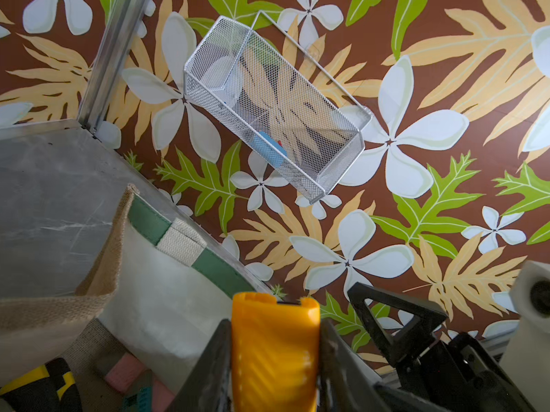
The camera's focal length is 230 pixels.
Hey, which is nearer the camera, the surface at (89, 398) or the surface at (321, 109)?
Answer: surface at (89, 398)
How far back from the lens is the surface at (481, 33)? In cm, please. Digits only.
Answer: 33.5
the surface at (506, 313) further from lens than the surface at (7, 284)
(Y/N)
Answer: Y
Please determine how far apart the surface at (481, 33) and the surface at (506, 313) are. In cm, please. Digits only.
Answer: 53.8
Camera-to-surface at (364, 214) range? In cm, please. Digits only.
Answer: 49.6
